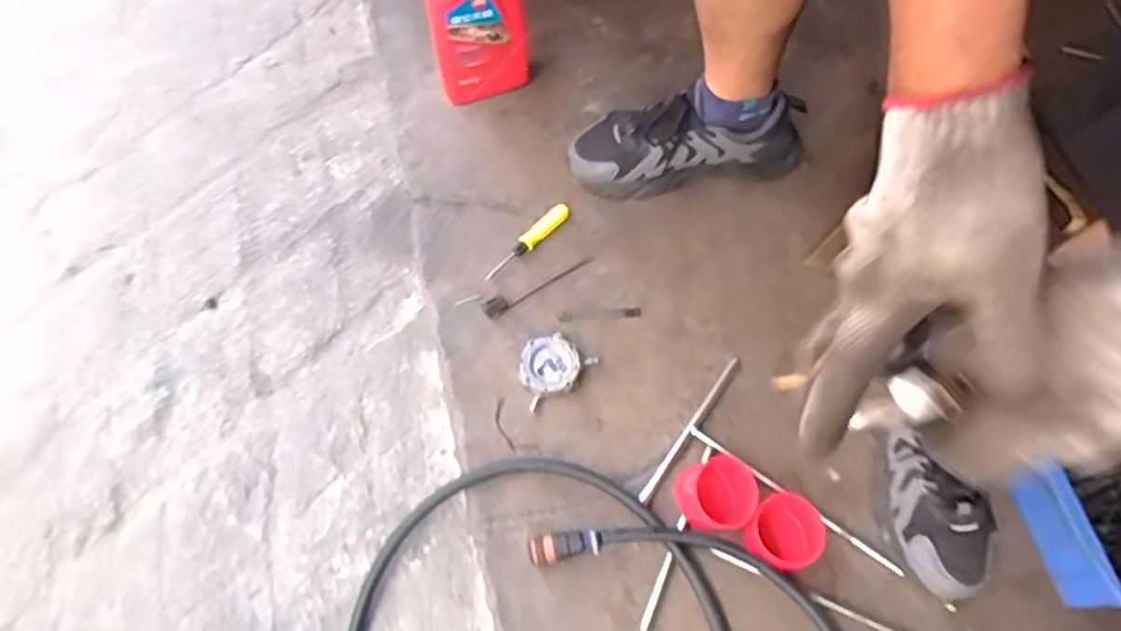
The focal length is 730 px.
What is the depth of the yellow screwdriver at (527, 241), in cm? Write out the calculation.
Edges: (485, 279), (568, 206)
True size across the view ≈ 13.2 cm
Size in the image = √((568 − 485)² + (279 − 206)²) = 111 px
Depth = focal length × true size / size in the image = 730 × 13.2 / 111 = 86.8 cm
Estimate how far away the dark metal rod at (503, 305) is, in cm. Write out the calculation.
Edges: (483, 312), (593, 258)
True size across the view ≈ 14.3 cm
Size in the image = √((593 − 483)² + (312 − 258)²) = 123 px
Depth = focal length × true size / size in the image = 730 × 14.3 / 123 = 84.9 cm
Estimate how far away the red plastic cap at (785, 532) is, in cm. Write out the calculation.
Edges: (756, 508), (823, 553)
True size across the view ≈ 7.9 cm
Size in the image = √((823 − 756)² + (553 − 508)²) = 81 px
Depth = focal length × true size / size in the image = 730 × 7.9 / 81 = 71.2 cm
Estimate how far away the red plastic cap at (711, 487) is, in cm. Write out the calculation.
Edges: (672, 490), (759, 490)
True size across the view ≈ 8.7 cm
Size in the image = 759 − 672 = 87 px
Depth = focal length × true size / size in the image = 730 × 8.7 / 87 = 73.0 cm
